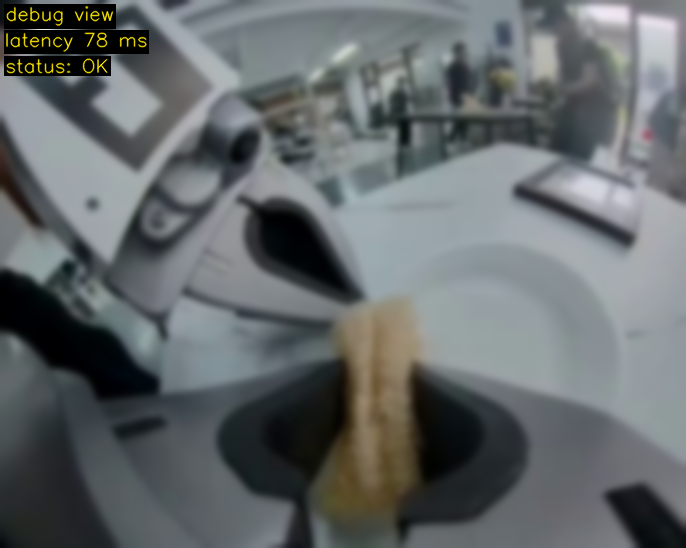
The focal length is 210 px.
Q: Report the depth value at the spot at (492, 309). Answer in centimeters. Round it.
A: 12
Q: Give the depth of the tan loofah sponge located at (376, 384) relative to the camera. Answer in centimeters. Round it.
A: 9
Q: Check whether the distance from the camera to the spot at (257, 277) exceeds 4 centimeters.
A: yes
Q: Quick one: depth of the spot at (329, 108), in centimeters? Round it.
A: 419
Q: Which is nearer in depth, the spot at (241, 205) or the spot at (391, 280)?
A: spot at (241, 205)
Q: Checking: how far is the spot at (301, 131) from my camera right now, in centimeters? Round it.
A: 275
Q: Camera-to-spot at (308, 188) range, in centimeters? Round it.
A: 13
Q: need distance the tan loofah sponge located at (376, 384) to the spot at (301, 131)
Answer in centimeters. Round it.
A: 346
